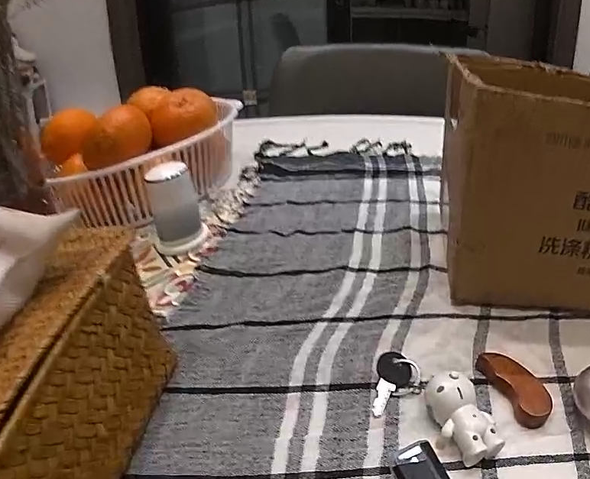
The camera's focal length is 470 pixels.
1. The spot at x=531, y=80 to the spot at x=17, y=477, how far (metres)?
Roughly 0.422 m
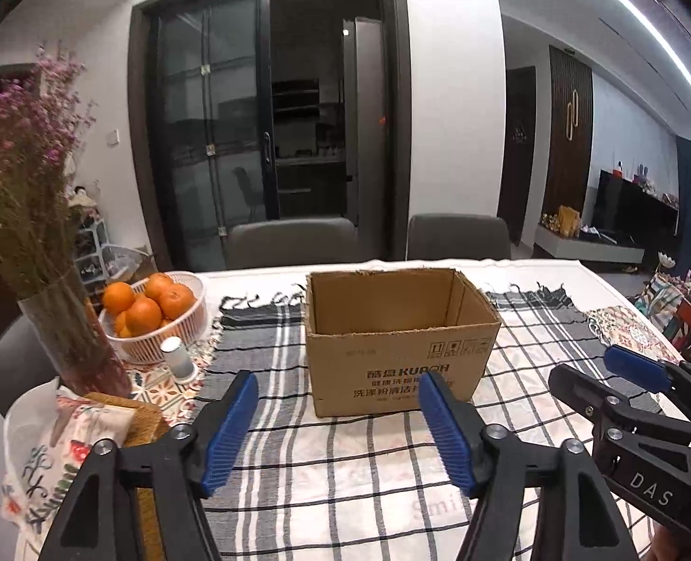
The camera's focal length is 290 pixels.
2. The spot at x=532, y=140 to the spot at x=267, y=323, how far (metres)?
Roughly 3.234 m
